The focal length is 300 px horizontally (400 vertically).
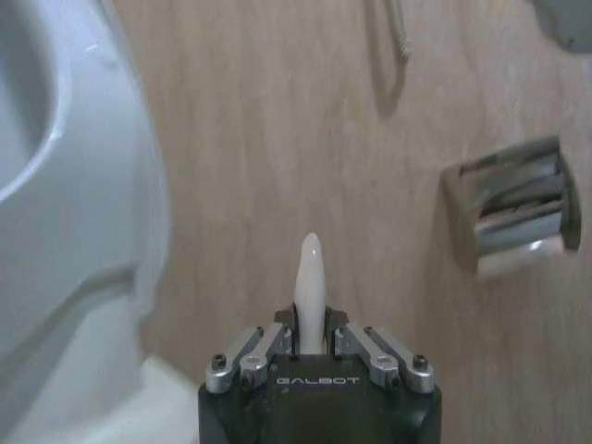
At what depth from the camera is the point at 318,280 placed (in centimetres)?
18.8

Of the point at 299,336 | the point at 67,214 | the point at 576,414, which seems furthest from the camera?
the point at 576,414

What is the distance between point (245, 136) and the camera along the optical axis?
1.877ft

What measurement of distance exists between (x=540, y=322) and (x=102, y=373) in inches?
23.84

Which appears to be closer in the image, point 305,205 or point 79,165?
point 79,165

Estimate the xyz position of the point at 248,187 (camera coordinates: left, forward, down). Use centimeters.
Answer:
(9.8, 57.2, -5.5)

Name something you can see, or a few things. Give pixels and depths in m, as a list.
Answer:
- chrome paper holder (514, 219): 0.421 m
- toilet brush (310, 282): 0.186 m

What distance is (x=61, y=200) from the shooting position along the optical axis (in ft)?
0.676

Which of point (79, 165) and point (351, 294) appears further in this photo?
point (351, 294)

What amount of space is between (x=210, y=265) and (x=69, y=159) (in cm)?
38.5

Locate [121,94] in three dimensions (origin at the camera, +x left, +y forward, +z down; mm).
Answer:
(157, 265, -87)

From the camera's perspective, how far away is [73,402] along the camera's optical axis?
0.228 m

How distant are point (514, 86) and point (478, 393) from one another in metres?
0.387

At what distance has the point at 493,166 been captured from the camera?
0.419 m

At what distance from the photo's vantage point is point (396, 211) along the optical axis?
527 millimetres

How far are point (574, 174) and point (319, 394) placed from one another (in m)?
0.578

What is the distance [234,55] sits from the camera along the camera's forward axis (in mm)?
576

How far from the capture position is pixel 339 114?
0.543 m
